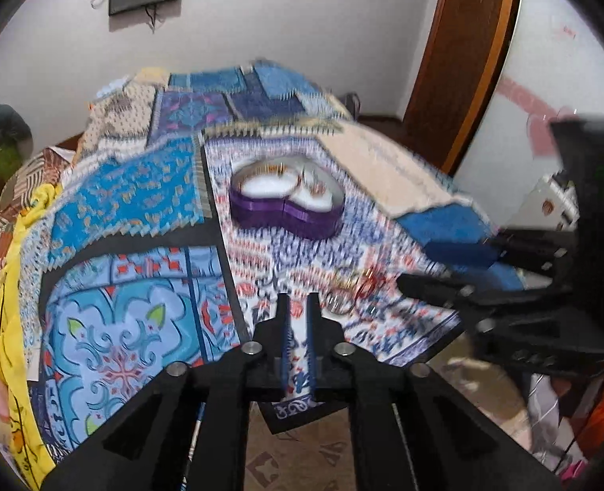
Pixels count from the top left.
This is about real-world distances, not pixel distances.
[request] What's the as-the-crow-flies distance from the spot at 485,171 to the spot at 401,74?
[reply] Estimated: 132.8 centimetres.
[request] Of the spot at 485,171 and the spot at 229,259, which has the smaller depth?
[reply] It looks like the spot at 229,259 is nearer.
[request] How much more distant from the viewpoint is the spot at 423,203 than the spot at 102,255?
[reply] Roughly 12.1 centimetres farther from the camera.
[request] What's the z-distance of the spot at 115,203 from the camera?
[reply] About 20.3 centimetres.
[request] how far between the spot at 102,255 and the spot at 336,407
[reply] approx 20.7 centimetres
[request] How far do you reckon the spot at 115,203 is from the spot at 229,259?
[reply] I'd say 15.1 centimetres.
